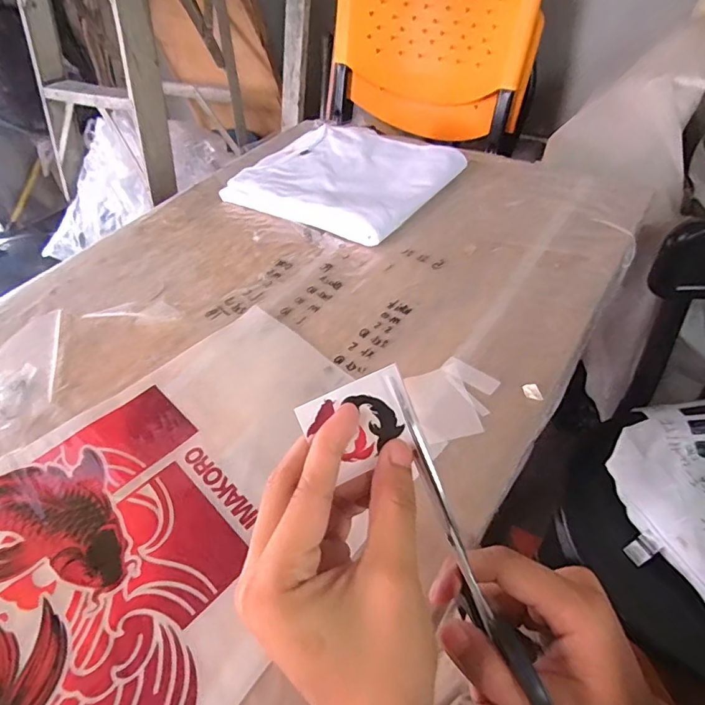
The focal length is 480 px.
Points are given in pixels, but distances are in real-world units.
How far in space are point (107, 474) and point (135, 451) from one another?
0.084ft

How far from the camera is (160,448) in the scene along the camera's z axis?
0.392 meters

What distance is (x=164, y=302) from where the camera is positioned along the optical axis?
0.516 meters

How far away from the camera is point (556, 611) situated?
228 mm

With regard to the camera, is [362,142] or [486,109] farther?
[486,109]

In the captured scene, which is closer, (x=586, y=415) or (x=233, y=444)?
(x=233, y=444)

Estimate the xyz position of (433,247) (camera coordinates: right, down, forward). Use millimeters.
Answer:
(92, -119, 545)

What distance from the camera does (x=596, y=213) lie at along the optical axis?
551 mm

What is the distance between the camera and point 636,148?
28.64 inches

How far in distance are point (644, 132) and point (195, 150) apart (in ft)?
3.510

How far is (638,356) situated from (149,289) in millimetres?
714

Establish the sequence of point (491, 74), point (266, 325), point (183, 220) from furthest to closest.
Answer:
point (491, 74), point (183, 220), point (266, 325)

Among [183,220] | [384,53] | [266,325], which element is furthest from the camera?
[384,53]

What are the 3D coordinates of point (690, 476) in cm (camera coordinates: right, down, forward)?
(45.6, 16.7, 65.0)

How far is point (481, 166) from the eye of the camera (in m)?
0.672

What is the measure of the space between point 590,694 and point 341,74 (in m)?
1.318

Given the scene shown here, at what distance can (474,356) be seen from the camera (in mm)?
430

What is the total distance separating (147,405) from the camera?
42.3 centimetres

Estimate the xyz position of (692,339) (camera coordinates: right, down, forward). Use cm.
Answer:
(51.7, -1.9, 73.2)

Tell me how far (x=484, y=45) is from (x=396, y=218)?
2.382ft

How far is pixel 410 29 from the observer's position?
1108mm

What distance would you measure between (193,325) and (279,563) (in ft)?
1.135

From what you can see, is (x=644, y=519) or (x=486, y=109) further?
(x=486, y=109)
